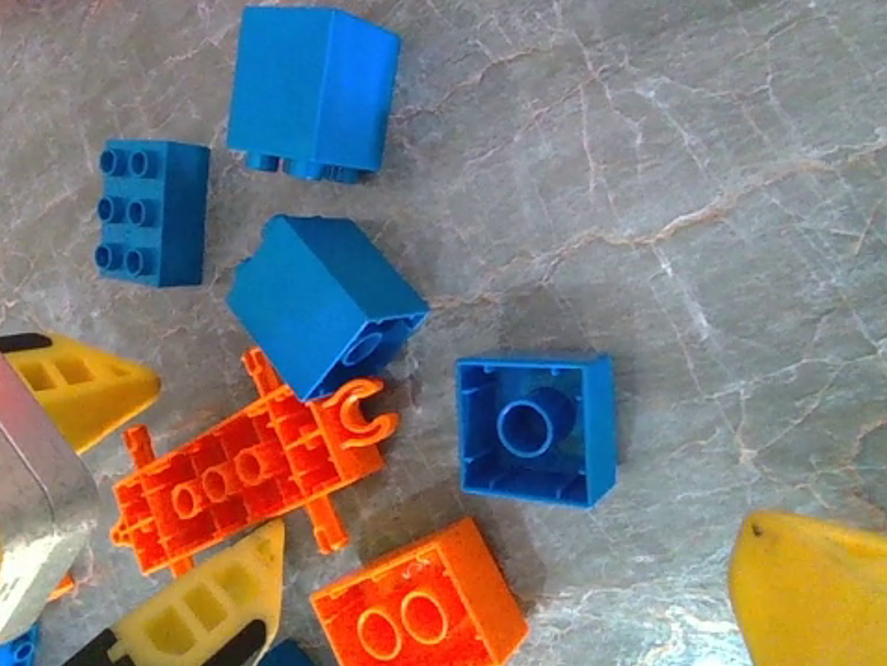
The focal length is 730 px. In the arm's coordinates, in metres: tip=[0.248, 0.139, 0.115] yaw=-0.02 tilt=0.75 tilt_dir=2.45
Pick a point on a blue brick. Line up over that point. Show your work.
Blue brick: pixel (538, 428)
Going straight down, the gripper lands at: (585, 428)
Offset right in the image ≈ -0.012 m
Offset up in the image ≈ -0.002 m
Image right, in the arm's axes = (cos(yaw), sin(yaw)) = (cos(-0.02), sin(-0.02)) = (1.000, -0.020)
Image up, in the arm's axes = (-sin(yaw), cos(yaw)) = (0.020, 1.000)
Move = offset right × image right + offset up × image up = -0.012 × (1.000, -0.020) + (-0.002) × (0.020, 1.000) = (-0.012, -0.002) m
Goal = tip + move = (0.248, 0.139) + (-0.012, -0.002) = (0.236, 0.137) m
Distance to move = √((-0.012)² + (-0.002)²) = 0.012 m
Already lined up (within 0.02 m)? 0.012 < 0.02, so yes
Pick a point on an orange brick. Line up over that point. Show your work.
Orange brick: pixel (417, 614)
Going straight down, the gripper lands at: (585, 428)
Offset right in the image ≈ -0.042 m
Offset up in the image ≈ -0.053 m
Image right, in the arm's axes = (cos(yaw), sin(yaw)) = (cos(-0.02), sin(-0.02)) = (1.000, -0.020)
Image up, in the arm's axes = (-sin(yaw), cos(yaw)) = (0.020, 1.000)
Move = offset right × image right + offset up × image up = -0.042 × (1.000, -0.020) + (-0.053) × (0.020, 1.000) = (-0.043, -0.052) m
Goal = tip + move = (0.248, 0.139) + (-0.043, -0.052) = (0.205, 0.087) m
Distance to move = √((-0.043)² + (-0.052)²) = 0.067 m
Already lined up (within 0.02 m)? 0.067 ≥ 0.02, so no
